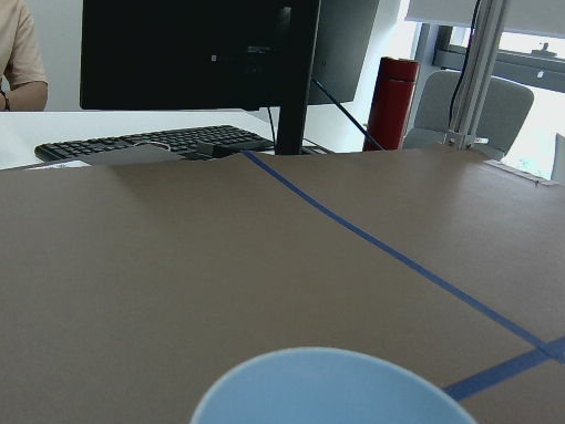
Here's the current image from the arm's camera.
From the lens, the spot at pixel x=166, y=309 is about 30.7 centimetres away.
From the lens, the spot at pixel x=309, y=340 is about 30.0 centimetres away.
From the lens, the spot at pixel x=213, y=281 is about 34.5 centimetres away.
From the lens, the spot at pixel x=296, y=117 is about 73.6 centimetres away.
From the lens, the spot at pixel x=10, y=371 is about 24.0 centimetres away.
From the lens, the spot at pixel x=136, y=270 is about 34.5 centimetres away.
